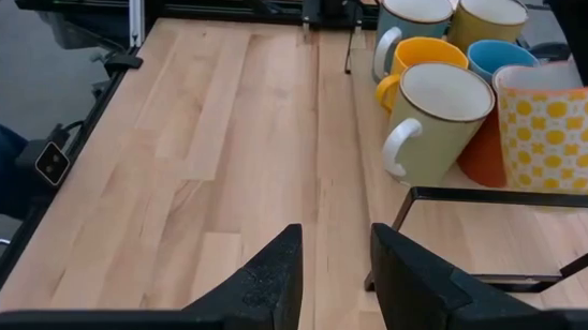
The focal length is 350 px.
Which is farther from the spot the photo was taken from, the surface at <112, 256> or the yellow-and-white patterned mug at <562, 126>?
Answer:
The surface at <112, 256>
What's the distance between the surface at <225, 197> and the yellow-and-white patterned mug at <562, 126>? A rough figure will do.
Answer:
Around 37cm
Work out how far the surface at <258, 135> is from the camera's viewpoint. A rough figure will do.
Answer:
Around 54cm
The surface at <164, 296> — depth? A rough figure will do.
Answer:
Around 38cm
